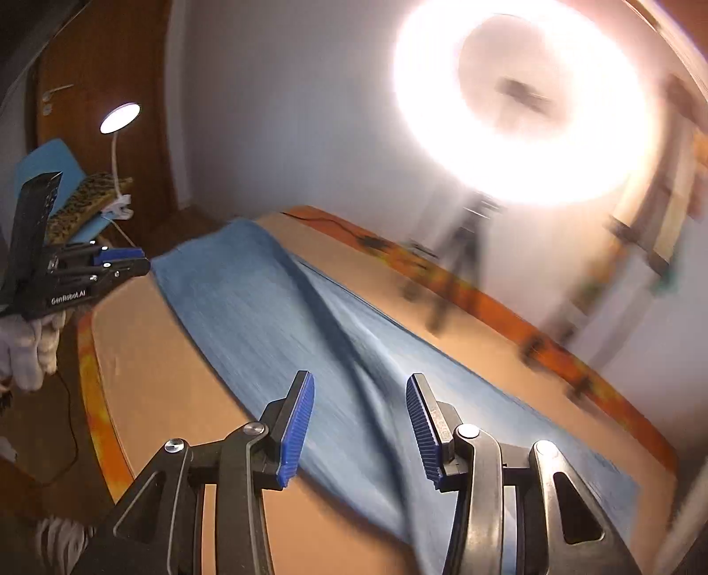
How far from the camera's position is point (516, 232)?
40.5 cm

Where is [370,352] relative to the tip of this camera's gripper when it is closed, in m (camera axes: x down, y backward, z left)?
(0.022, -0.212, -0.016)

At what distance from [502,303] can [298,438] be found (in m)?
0.49

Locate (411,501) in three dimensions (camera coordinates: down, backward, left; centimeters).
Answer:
(18.0, -20.3, -5.0)

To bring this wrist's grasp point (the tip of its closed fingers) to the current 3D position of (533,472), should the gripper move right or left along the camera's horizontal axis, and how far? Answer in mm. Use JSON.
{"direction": "right", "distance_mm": 44}

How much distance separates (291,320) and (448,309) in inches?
9.67

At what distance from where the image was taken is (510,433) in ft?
0.86

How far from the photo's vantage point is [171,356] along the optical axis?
0.32 metres

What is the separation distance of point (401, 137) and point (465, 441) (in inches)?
19.58

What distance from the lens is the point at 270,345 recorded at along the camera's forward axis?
1.158 feet

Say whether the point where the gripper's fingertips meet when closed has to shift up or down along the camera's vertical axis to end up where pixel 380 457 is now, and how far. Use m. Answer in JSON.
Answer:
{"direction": "down", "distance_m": 0.118}

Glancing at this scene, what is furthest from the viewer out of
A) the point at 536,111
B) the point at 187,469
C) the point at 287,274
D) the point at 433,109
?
the point at 287,274

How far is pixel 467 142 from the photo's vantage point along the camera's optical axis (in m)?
0.30

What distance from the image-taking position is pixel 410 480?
218mm

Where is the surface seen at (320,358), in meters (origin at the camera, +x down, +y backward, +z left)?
(0.068, -0.346, 0.046)

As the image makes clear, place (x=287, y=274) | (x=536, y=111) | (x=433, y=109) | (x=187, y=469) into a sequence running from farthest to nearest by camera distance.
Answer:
1. (x=287, y=274)
2. (x=433, y=109)
3. (x=536, y=111)
4. (x=187, y=469)

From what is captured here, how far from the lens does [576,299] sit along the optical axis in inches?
14.44

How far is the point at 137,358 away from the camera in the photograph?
301 millimetres

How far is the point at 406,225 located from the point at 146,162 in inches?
58.32

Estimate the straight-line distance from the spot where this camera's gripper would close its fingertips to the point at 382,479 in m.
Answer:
0.17

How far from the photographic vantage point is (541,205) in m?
0.34

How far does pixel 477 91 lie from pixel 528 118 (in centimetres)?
7.4

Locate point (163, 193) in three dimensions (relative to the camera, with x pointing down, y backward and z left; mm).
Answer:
(-664, -1248, 1144)

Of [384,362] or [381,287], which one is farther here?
[381,287]

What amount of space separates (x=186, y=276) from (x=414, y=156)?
18.13 inches

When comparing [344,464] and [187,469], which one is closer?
[187,469]

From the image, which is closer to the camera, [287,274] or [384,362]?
[384,362]
